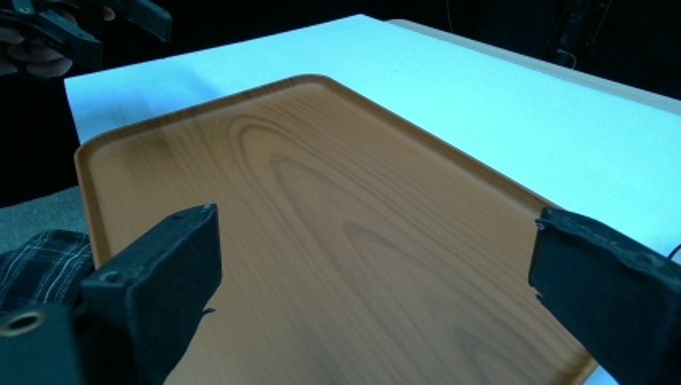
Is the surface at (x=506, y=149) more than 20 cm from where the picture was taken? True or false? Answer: true
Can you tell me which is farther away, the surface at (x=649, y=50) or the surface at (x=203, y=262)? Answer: the surface at (x=649, y=50)
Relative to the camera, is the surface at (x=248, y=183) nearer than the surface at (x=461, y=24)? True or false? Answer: true
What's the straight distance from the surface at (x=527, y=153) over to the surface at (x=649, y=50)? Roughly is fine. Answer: approx. 140 cm
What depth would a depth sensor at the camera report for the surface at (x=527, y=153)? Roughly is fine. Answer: approx. 31 cm
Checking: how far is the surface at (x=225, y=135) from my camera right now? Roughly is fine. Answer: approx. 35 cm
